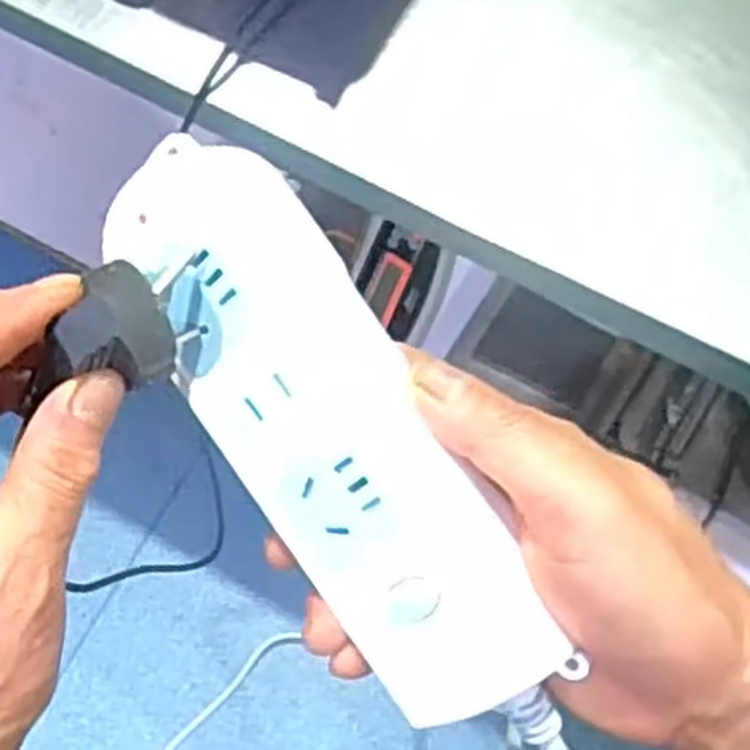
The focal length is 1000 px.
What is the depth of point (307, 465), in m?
0.252
